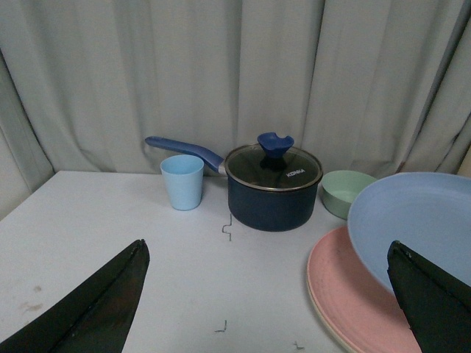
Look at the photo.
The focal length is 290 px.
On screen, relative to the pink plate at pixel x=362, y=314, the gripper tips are higher.
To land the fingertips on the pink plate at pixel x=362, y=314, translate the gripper 14.6 centimeters right, 24.9 centimeters down and 14.8 centimeters forward.
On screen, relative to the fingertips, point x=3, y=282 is lower.
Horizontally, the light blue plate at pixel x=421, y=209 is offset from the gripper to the right.
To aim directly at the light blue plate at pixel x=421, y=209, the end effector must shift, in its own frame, down.
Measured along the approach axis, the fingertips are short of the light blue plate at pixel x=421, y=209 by 27.7 centimeters.
